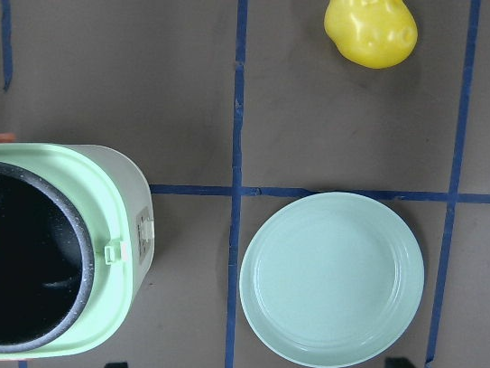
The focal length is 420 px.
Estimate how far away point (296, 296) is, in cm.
47.6
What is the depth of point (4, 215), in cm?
39.5
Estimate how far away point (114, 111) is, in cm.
44.6
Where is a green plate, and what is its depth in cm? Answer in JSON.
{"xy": [332, 278], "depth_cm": 47.5}
